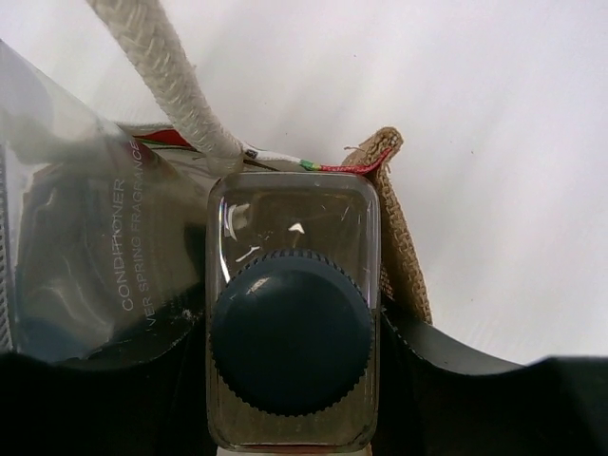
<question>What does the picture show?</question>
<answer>A close overhead view of a clear bottle with a dark cap held between black gripper fingers, above a bag with a rope handle that also holds a clear container, on a white surface.</answer>
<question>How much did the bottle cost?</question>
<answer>I can't tell the bottle's price from the photo.</answer>
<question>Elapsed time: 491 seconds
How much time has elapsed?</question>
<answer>491 seconds have elapsed.</answer>
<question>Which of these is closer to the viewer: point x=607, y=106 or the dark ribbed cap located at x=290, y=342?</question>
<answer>the dark ribbed cap located at x=290, y=342</answer>
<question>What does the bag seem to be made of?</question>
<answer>It seems to be made of a coarse woven fabric like burlap.</answer>
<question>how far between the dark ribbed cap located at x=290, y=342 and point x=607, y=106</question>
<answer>0.297 metres</answer>
